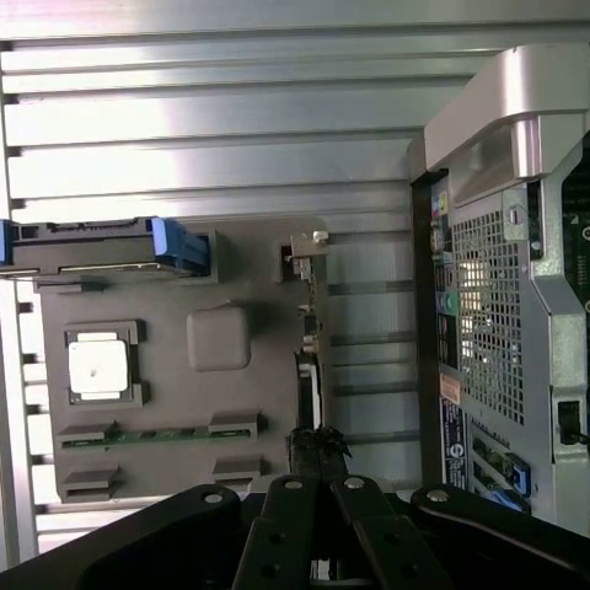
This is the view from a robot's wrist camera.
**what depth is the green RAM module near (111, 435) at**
14.1 inches

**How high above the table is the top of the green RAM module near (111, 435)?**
1.3 inches

